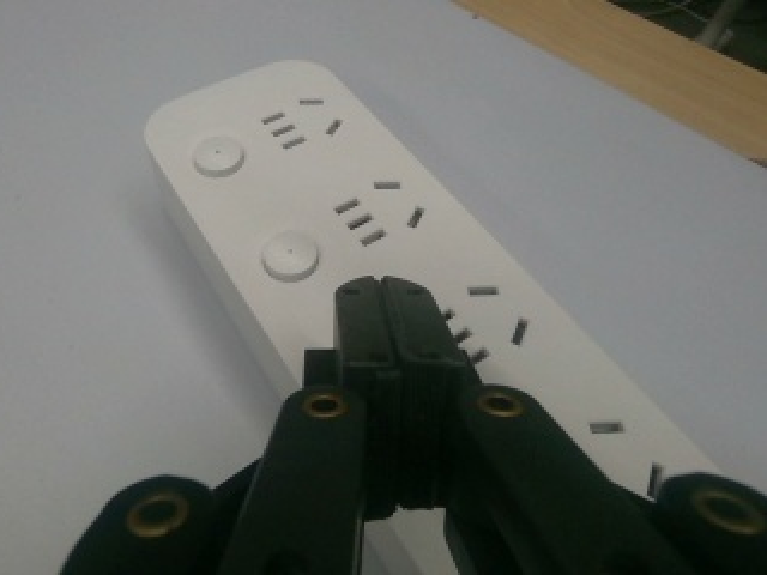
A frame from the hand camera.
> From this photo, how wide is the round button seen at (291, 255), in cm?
1.4 centimeters.
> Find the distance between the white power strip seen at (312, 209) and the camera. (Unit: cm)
14.3 centimeters.
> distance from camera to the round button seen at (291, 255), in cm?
13.3 centimeters.
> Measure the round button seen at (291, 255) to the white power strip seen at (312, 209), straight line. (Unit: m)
0.017 meters.
